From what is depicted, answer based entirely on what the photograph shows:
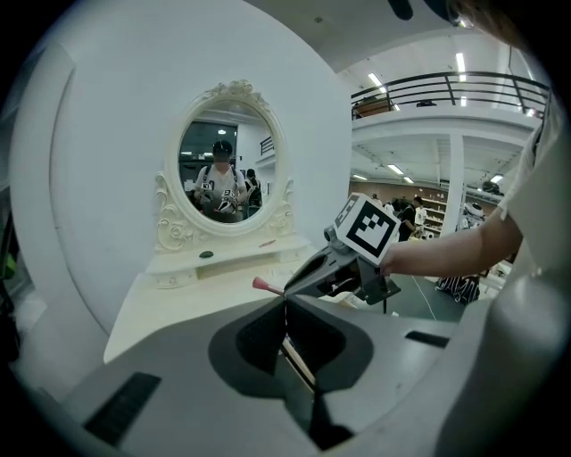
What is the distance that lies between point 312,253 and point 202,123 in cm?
85.1

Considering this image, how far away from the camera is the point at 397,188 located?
3943 mm

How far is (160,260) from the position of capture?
0.416 m

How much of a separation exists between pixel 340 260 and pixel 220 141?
0.634 metres

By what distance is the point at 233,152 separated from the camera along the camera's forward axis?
0.534m

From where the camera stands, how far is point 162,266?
385mm

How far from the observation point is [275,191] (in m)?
0.676

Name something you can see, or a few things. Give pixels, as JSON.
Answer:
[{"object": "oval mirror", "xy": [227, 170]}]

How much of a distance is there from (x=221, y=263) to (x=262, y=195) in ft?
1.283

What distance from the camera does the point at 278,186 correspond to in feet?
2.210

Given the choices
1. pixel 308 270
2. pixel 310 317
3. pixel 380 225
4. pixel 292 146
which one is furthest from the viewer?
pixel 292 146

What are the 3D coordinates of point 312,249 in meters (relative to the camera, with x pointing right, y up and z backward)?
(0.185, -0.130, -0.834)

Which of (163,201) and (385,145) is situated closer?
(163,201)

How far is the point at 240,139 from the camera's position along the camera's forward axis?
53.4 cm

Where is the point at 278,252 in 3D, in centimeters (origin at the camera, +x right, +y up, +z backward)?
(-2.3, -11.5, -66.2)

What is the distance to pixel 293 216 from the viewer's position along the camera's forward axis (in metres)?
0.770

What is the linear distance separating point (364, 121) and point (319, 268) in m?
3.427

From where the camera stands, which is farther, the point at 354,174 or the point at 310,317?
the point at 354,174
